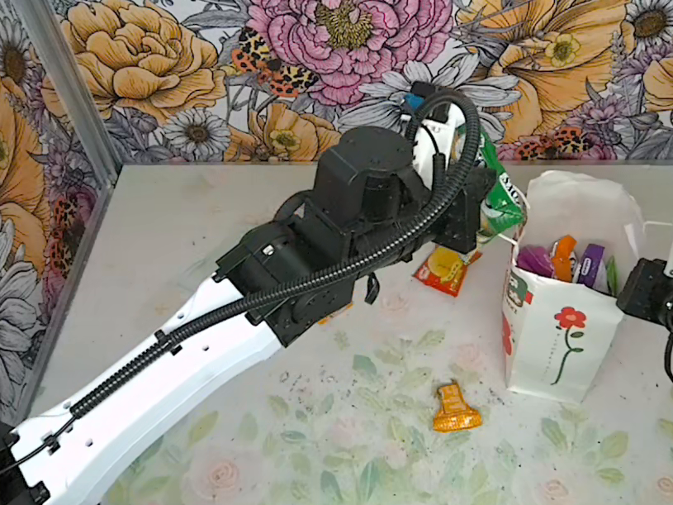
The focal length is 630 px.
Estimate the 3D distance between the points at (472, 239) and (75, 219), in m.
0.861
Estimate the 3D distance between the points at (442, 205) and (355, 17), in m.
0.710
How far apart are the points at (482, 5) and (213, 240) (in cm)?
60.7
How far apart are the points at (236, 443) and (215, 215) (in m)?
0.433
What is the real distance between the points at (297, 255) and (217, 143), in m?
0.807
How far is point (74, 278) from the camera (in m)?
1.106
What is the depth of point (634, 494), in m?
0.846
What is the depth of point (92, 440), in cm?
41.0
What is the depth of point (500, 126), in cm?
120.5
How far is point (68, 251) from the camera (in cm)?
111.1
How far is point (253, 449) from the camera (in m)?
0.876
